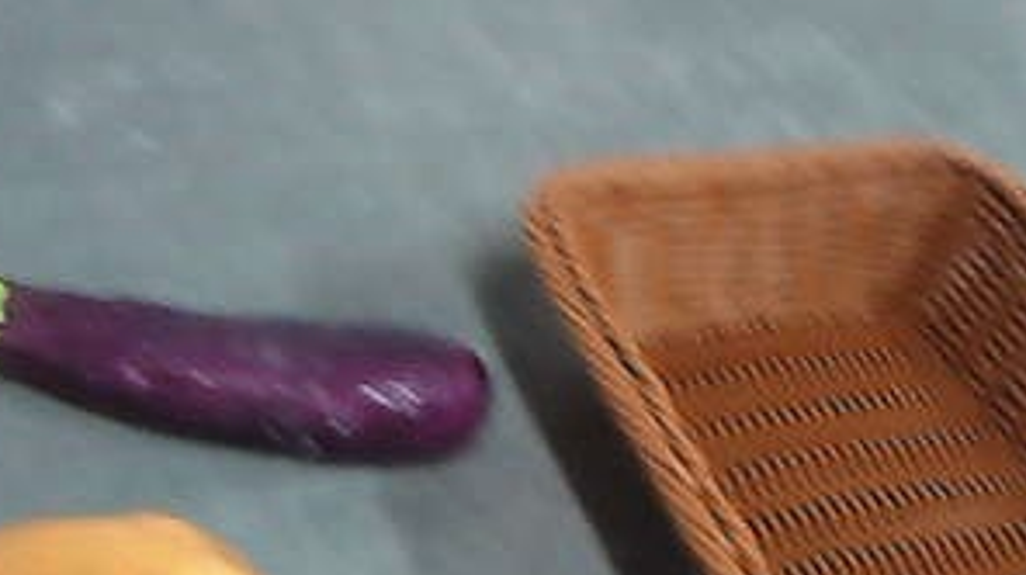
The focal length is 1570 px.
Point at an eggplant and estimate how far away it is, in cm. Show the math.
Position in the image: (275, 382)
Edges: (179, 432), (196, 312)
Apparent span = √((196 − 179)² + (432 − 312)²) = 121 px
Physical span ≈ 3.6 cm
Depth = focal length × physical span ÷ apparent span = 1570 × 3.6 ÷ 121 = 46.7 cm
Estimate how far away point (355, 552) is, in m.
0.460
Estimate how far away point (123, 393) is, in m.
0.457
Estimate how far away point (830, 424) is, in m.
0.536
